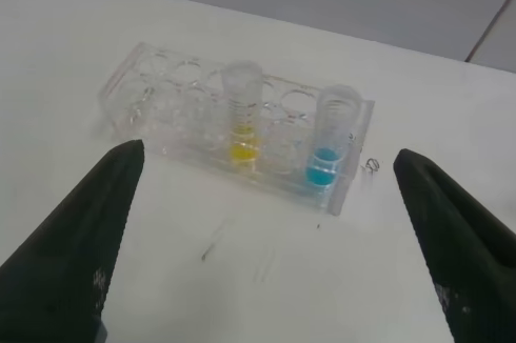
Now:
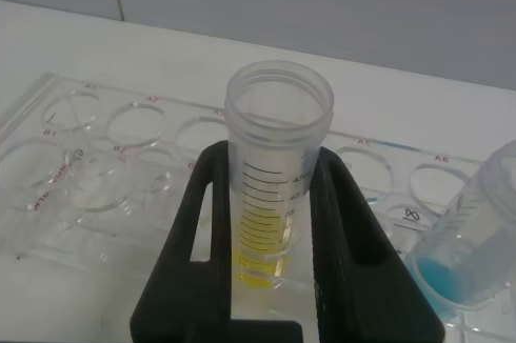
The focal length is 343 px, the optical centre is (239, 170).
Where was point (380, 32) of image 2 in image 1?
[357, 12]
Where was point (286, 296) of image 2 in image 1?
[261, 169]
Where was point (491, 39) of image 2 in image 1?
[434, 21]
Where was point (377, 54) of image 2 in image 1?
[357, 28]
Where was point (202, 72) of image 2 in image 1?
[232, 38]
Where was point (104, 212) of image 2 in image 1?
[168, 120]
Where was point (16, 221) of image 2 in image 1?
[121, 123]
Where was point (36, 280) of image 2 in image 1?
hidden
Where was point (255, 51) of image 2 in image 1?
[271, 22]
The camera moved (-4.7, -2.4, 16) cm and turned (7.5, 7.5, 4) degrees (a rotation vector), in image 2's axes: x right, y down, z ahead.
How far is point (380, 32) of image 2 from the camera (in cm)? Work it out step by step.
Same point in image 1: (357, 12)
Lens distortion: small
Corrected for the turn = (357, 12) rotated by (-7.5, -7.5, -4) degrees = (295, 62)
Parallax in x = 295 - 380 = -85 px
Pixels from centre = 295 - 239 = 56 px
Depth = (focal length * move right - pixels from centre * move ahead) / parallax = (343 * (-4.7) - 56 * 16) / (-85) = (-1612.1 - 896) / (-85) = -2508.1 / (-85) = 29.5 cm
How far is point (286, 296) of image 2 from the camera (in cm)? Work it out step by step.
Same point in image 1: (261, 169)
Lens distortion: small
Corrected for the turn = (261, 169) rotated by (-7.5, -7.5, -4) degrees = (217, 214)
Parallax in y = 214 - 296 = -82 px
Pixels from centre = 214 - 170 = 44 px
Depth = (focal length * move down - pixels from centre * move ahead) / parallax = (343 * (-2.4) - 44 * 16) / (-82) = (-823.2 - 704) / (-82) = -1527.2 / (-82) = 18.6 cm
